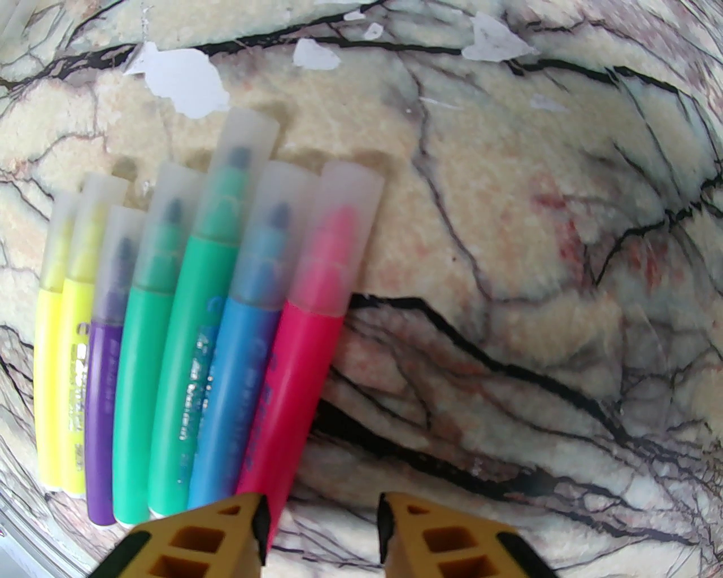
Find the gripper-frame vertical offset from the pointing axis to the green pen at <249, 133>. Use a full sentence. The up/down offset of the green pen at <249, 133> from the tool axis, in the gripper's frame, is 79 millimeters up.
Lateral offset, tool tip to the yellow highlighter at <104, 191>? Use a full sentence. Lining my fingers up with the yellow highlighter at <104, 191> takes a sideways move of 74 millimeters left.
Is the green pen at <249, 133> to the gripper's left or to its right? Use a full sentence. Horizontally, the green pen at <249, 133> is offset from the gripper to the left.
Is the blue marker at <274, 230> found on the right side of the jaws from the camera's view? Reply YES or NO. NO
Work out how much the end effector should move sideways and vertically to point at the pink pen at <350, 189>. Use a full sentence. Lining up the fingers on the pink pen at <350, 189> means moving them 4 millimeters right and 66 millimeters up.
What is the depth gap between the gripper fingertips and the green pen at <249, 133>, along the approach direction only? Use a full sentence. The axial distance from the jaws to the green pen at <249, 133> is 50 millimeters.
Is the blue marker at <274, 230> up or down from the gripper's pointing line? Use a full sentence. In the tool frame, pointing straight at the blue marker at <274, 230> requires the gripper to move up.
